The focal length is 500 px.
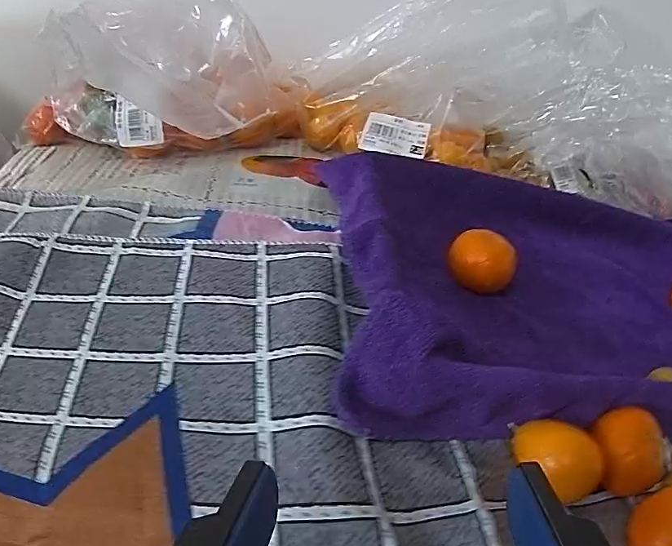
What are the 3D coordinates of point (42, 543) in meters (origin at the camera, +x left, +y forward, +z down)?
(0.103, 0.131, 0.085)

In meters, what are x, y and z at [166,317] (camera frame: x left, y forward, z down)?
(0.082, 0.232, 0.020)

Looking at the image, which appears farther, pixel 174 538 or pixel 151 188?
pixel 151 188

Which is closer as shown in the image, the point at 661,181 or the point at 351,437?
the point at 351,437

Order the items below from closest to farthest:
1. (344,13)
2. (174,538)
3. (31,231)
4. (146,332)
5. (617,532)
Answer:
(174,538)
(617,532)
(146,332)
(31,231)
(344,13)

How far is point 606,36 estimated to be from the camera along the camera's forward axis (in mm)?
429

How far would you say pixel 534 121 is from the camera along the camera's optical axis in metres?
0.416

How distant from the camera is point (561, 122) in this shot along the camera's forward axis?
403 mm

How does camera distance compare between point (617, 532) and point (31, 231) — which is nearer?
point (617, 532)

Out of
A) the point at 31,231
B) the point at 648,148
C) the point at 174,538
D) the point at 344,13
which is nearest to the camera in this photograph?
the point at 174,538

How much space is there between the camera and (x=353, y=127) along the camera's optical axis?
415mm

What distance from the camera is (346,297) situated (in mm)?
262

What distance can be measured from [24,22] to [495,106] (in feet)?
1.607

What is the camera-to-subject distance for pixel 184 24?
0.263 m

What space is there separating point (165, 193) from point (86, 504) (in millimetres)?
221

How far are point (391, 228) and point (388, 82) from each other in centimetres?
19.9

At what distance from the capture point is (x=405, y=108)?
411mm

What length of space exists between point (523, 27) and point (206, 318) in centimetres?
37.0

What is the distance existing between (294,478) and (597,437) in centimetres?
13.0

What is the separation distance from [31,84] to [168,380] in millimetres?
442

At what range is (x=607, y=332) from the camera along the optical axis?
280mm

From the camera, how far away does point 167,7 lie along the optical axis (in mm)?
258

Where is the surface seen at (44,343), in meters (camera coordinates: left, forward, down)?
(0.137, 0.205, 0.028)
